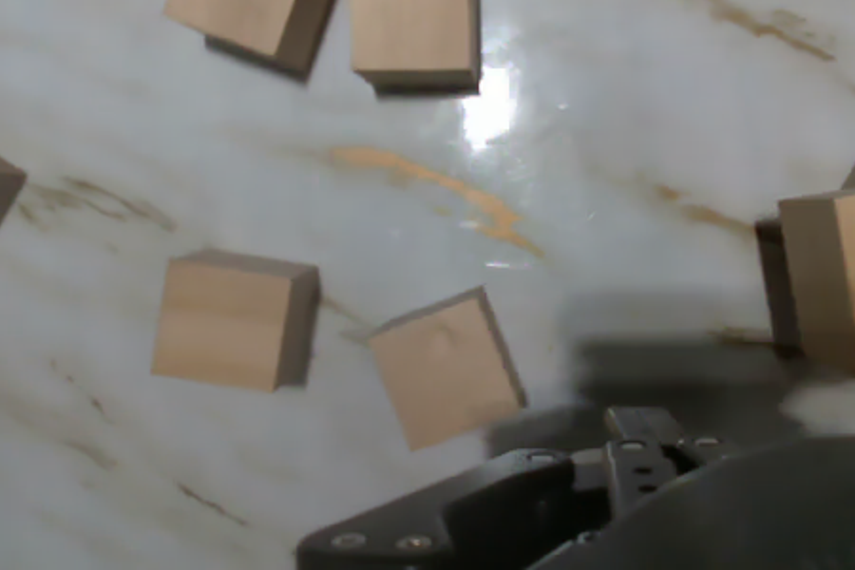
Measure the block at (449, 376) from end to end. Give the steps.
True span: about 5.3 cm
Edges: (423, 307), (470, 430)
Apparent span = sqrt((470 - 423)^2 + (430 - 307)^2) = 132 px
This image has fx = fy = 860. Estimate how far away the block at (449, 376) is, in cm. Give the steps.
Depth = focal length * true span / apparent span = 860 * 5.3 / 132 = 34.5 cm
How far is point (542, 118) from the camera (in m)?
0.39
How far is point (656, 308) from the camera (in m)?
0.39
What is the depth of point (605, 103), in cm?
39.1
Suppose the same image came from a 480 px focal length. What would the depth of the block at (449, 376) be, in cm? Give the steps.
Depth = focal length * true span / apparent span = 480 * 5.3 / 132 = 19.3 cm
